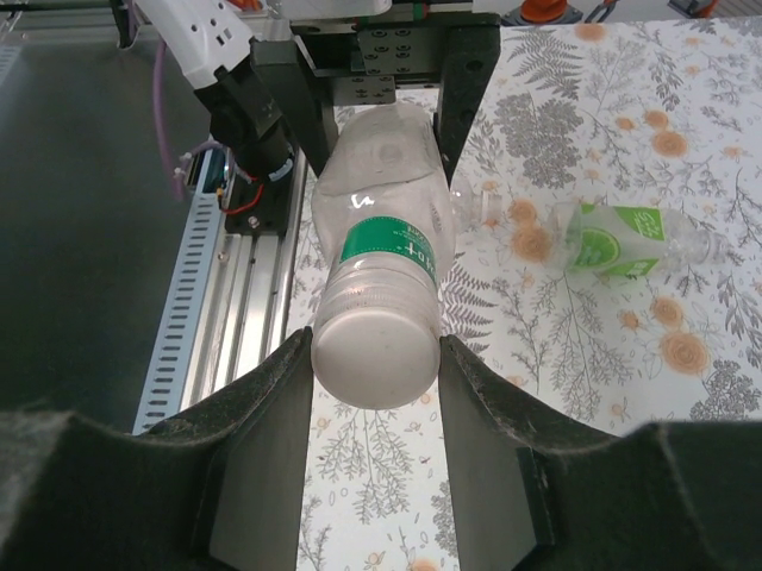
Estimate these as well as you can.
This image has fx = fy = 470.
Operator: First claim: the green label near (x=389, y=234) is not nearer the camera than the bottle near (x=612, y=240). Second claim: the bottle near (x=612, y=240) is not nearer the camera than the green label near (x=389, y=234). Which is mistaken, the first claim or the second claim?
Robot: the first claim
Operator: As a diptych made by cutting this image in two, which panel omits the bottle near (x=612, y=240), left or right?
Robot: left
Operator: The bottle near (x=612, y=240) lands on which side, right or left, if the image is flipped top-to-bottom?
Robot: right
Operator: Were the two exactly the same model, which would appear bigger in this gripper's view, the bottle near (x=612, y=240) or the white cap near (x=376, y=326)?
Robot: the white cap
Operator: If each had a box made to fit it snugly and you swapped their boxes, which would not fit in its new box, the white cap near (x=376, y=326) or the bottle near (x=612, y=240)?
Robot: the bottle
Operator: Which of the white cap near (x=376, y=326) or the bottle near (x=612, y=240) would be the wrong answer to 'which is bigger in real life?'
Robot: the white cap
